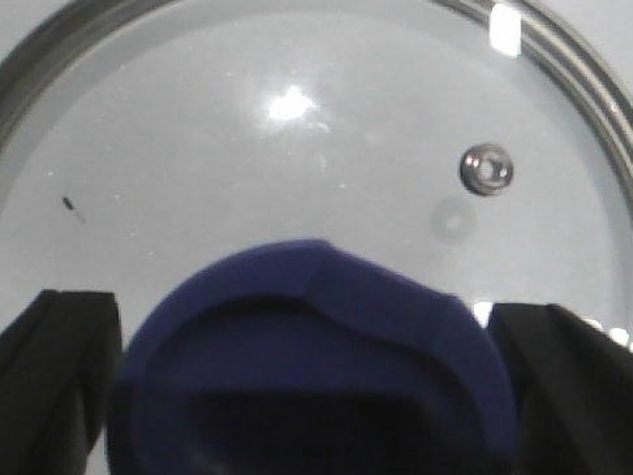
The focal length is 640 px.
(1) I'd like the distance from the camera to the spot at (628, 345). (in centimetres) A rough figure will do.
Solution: 15
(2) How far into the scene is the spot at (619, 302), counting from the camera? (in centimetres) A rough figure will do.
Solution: 15
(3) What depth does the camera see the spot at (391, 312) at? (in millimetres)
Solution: 88
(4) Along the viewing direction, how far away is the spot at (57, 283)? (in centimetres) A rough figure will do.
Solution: 14
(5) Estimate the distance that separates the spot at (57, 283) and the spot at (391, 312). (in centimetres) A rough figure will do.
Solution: 9
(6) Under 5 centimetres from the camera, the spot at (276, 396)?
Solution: No
